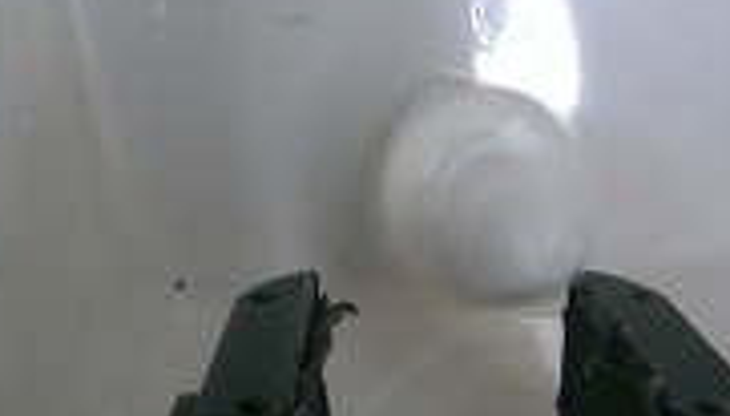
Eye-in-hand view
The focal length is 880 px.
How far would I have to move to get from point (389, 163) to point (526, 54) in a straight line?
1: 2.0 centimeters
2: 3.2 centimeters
2
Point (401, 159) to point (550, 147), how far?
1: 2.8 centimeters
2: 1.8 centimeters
1
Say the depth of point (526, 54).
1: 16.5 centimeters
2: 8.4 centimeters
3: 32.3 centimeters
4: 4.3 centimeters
1
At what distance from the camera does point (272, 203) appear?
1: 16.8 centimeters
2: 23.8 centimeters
1
